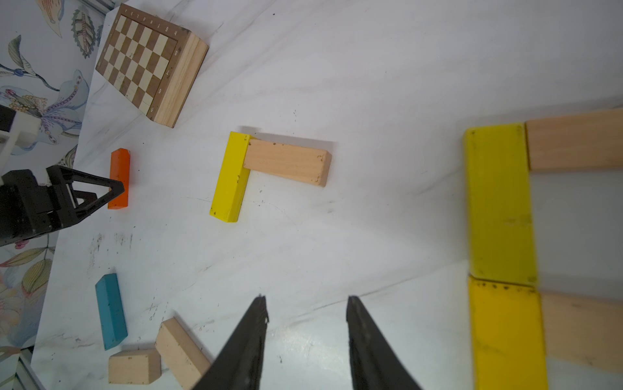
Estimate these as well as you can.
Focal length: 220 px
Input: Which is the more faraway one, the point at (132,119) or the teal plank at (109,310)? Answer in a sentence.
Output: The point at (132,119), it's more distant.
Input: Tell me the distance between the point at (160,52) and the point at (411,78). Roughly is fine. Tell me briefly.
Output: Close to 32 centimetres.
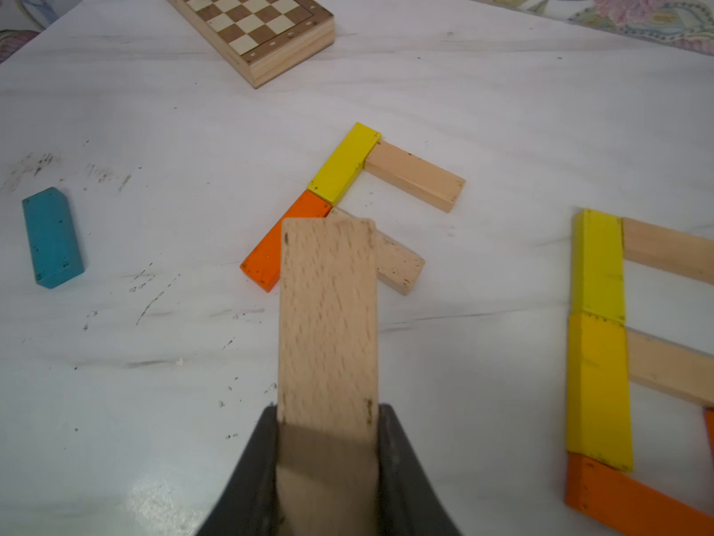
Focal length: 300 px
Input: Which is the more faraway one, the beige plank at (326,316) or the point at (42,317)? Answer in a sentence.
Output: The point at (42,317), it's more distant.
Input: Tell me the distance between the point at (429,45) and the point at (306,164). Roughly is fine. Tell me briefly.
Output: Close to 24 centimetres.
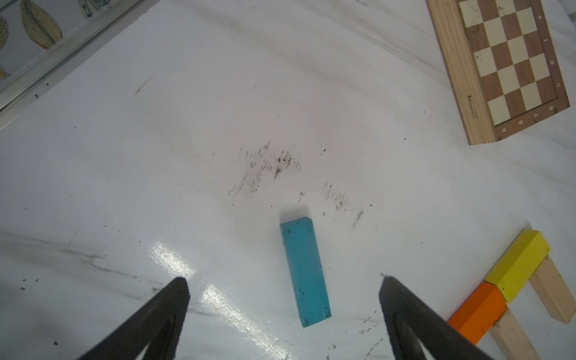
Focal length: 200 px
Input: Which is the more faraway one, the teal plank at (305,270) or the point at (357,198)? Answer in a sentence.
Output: The point at (357,198), it's more distant.
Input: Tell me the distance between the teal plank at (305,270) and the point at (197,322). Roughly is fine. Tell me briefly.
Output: Close to 11 centimetres.
